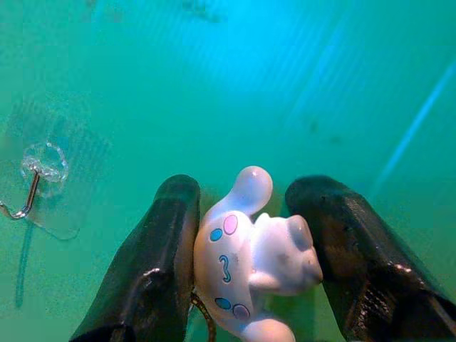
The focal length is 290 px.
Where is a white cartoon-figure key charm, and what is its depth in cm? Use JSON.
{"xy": [250, 263], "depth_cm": 8.0}
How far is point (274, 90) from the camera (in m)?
0.109
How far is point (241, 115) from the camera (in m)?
0.112
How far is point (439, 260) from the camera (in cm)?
10.0
